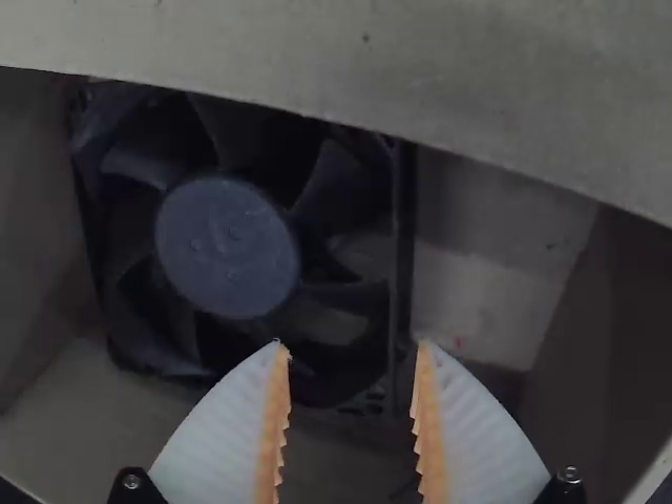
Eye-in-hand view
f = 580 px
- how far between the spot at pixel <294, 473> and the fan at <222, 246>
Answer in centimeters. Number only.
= 8.3
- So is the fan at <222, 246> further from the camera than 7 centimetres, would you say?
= yes
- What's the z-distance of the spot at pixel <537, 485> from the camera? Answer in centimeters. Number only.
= 9.2
